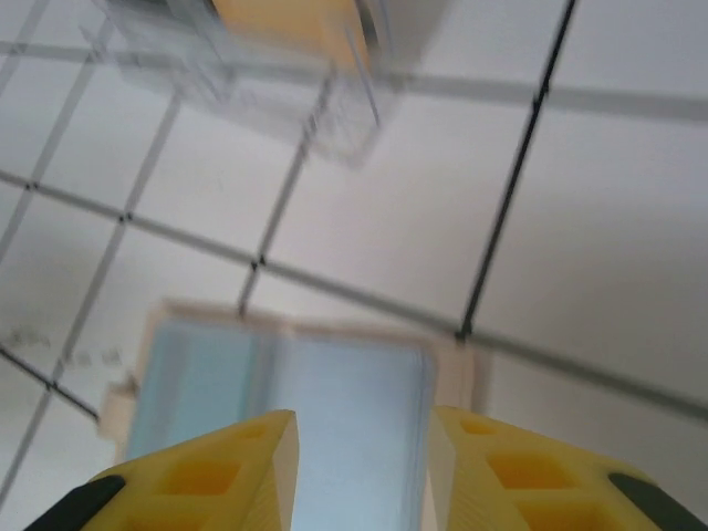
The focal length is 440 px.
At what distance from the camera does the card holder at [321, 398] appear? about 172mm
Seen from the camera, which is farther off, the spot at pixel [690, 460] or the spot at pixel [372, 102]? the spot at pixel [372, 102]
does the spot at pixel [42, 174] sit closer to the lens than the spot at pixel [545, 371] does no
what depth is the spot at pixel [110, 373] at about 224mm
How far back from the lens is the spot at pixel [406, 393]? about 162mm
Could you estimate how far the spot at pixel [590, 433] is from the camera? about 140mm
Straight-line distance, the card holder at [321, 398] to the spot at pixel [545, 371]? about 83mm
